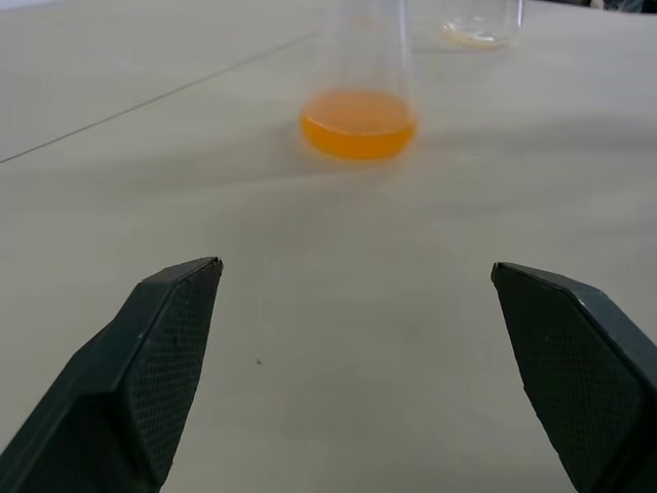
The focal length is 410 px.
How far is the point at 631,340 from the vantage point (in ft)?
0.205

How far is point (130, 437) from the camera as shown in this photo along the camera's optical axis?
0.059 m

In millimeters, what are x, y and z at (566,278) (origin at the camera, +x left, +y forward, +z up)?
(-48, 80, -6)

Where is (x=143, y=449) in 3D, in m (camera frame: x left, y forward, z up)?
(0.028, 0.061, -0.031)

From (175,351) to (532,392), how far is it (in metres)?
0.070

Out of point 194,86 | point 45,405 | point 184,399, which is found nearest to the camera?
point 45,405

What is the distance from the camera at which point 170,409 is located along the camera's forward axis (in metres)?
0.070

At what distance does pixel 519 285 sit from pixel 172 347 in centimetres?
7.3

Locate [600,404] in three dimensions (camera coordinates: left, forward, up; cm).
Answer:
(-4.3, 6.3, -2.5)

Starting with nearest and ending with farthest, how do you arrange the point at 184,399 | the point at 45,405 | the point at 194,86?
the point at 45,405
the point at 184,399
the point at 194,86

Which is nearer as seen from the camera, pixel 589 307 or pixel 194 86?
pixel 589 307

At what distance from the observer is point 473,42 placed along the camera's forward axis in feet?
1.505

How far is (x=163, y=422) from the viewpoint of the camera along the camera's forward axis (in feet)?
0.221

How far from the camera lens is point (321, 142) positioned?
0.278 metres

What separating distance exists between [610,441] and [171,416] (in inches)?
2.81

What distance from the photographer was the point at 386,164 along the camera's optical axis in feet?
0.905

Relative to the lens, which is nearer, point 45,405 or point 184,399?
point 45,405

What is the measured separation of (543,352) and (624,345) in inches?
0.68

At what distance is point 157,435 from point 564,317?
7.3cm

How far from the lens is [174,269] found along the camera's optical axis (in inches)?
3.31

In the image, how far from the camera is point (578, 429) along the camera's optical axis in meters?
0.067
